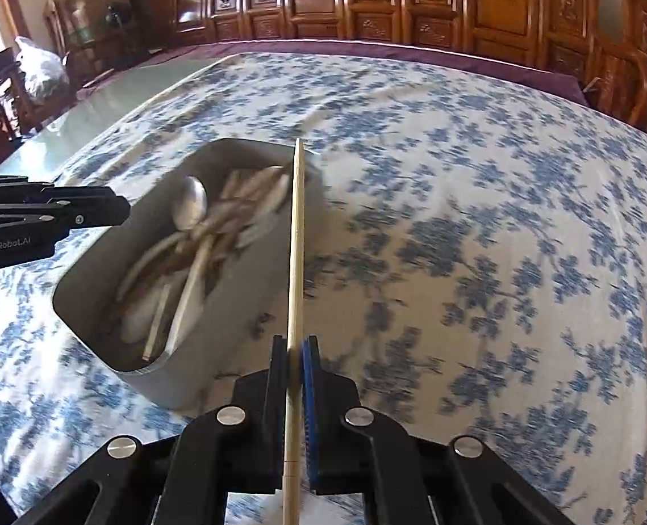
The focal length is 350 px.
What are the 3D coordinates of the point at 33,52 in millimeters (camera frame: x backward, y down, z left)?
(-1170, -1196, 1588)

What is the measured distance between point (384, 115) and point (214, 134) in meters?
0.219

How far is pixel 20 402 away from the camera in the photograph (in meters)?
0.182

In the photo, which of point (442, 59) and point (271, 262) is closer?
point (271, 262)

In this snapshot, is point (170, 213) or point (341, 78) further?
point (341, 78)

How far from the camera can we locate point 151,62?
4.294 feet

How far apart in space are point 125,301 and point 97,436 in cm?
10.7

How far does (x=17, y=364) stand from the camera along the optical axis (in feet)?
0.672

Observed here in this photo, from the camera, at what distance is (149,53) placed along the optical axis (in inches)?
56.40

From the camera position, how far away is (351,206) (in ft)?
0.975

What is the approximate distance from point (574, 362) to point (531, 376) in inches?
1.50

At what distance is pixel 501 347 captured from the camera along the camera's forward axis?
0.200 meters

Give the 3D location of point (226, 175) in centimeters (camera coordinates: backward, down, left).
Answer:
(-30.7, -8.0, 8.8)

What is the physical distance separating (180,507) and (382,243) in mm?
237

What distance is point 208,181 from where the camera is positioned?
0.301 meters

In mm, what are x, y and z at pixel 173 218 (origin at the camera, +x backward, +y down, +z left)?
(-279, -38, 128)

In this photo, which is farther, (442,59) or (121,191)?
(442,59)

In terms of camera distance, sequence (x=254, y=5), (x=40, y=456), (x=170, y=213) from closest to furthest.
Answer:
(x=40, y=456)
(x=170, y=213)
(x=254, y=5)

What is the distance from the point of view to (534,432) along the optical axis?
160 mm

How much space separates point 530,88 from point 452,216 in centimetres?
41.7

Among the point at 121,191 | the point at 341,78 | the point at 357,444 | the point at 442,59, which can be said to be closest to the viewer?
the point at 357,444

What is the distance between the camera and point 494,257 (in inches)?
9.77

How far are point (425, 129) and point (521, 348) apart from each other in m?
0.283
